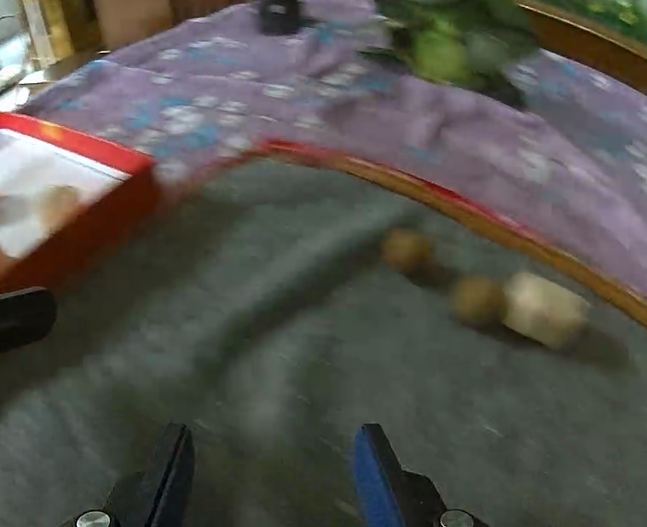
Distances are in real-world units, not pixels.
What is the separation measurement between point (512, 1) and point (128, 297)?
39.1 cm

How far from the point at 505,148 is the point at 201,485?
0.298 meters

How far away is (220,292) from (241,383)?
0.049 metres

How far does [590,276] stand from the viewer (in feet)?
0.710

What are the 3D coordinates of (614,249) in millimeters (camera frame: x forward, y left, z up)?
(244, -189, 16)

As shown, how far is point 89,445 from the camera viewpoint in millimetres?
142

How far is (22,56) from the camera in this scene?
2.874 metres

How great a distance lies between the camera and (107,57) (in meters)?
0.436

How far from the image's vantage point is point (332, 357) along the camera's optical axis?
0.181 m

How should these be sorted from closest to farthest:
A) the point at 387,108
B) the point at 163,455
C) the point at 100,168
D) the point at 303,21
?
the point at 163,455
the point at 100,168
the point at 387,108
the point at 303,21

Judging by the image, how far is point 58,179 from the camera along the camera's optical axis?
268mm

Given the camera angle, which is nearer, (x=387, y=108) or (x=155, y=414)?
(x=155, y=414)

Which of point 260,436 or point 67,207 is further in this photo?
point 67,207

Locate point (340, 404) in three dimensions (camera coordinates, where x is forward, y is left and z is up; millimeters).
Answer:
(167, -7, -54)

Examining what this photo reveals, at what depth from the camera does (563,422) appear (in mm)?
163

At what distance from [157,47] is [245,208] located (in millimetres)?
350

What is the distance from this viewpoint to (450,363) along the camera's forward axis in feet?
0.597

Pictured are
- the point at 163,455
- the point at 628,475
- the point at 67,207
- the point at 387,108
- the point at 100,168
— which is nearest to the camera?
the point at 163,455

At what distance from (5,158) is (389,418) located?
355mm

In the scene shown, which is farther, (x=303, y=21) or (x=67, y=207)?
(x=303, y=21)

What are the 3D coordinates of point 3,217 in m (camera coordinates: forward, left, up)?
(0.240, 0.209, 0.038)

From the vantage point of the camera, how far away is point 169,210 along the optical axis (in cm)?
24.3

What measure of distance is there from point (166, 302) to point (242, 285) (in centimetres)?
3.6
